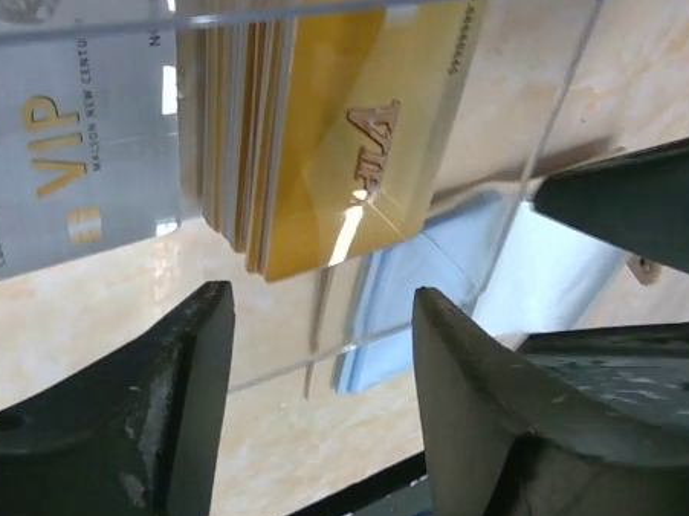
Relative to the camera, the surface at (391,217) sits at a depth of 19 centimeters.
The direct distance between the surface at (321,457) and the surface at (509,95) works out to 21 centimeters.
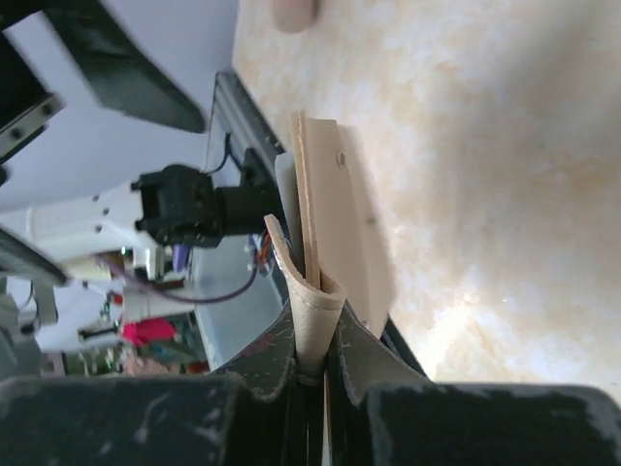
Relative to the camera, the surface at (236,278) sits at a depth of 71 centimeters.
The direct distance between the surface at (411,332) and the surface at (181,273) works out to 88 centimeters.
